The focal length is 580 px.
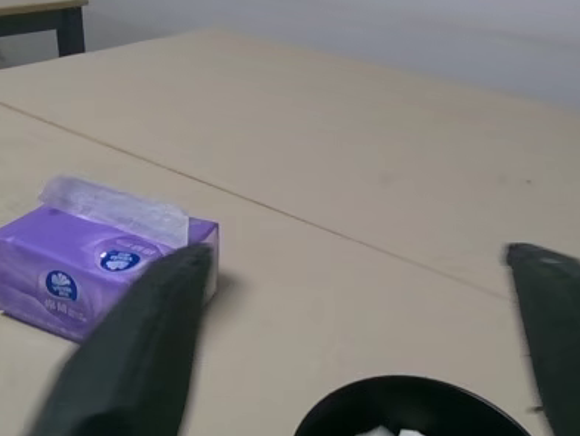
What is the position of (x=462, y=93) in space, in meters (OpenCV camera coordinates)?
(0.294, -0.212, 0.985)

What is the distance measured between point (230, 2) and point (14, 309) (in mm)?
1484

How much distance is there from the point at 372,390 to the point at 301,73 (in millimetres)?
868

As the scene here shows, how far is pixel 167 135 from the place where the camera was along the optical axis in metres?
0.709

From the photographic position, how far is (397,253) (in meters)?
0.506

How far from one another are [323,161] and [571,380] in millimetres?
584

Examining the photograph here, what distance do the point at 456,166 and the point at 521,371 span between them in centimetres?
35.2

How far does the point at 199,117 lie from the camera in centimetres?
77.3

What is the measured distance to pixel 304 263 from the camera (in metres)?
0.480

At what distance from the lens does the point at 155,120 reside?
74.9 centimetres

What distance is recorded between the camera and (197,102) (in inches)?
32.72

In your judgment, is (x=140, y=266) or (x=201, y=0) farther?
(x=201, y=0)

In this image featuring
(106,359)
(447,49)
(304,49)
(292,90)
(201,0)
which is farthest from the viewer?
(201,0)

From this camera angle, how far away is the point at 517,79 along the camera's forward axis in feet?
4.345

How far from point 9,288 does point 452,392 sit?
0.293 m

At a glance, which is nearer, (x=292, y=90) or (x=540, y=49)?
(x=292, y=90)

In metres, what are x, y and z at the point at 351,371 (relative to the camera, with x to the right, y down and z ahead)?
(0.040, 0.098, 0.374)

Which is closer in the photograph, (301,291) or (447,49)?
(301,291)

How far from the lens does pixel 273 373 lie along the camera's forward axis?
367mm

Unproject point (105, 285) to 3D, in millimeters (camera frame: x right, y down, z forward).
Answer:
(-108, 39, 340)

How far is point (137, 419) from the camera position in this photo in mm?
81

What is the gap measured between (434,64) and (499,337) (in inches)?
44.23

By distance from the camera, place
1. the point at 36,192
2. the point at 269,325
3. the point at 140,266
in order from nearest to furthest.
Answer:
the point at 140,266, the point at 269,325, the point at 36,192
